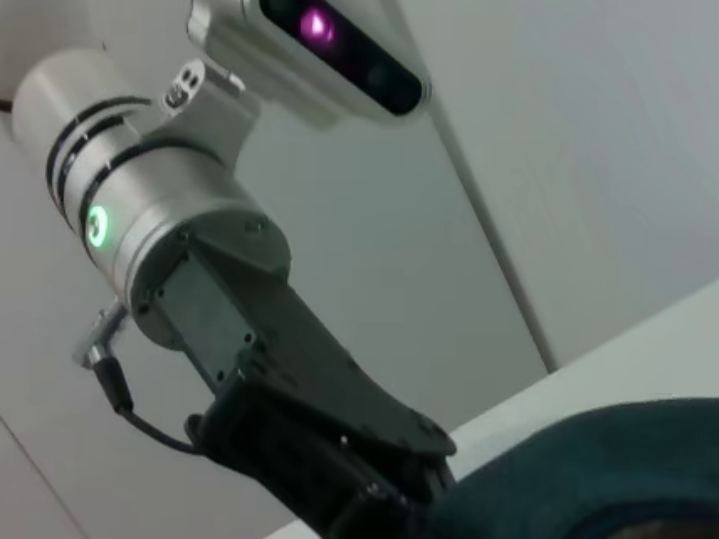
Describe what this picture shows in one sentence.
A silver robot arm with a black gripper, a glowing green ring and a mounted camera is seen against pale panels, with a dark teal object at the lower right.
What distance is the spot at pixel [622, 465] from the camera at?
roughly 9.8 inches
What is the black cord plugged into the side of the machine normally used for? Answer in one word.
Connecting
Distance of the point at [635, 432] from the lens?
roughly 10.2 inches
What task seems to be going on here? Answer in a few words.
Gripping dark teal item
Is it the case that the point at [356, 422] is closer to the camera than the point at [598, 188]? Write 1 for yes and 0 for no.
1
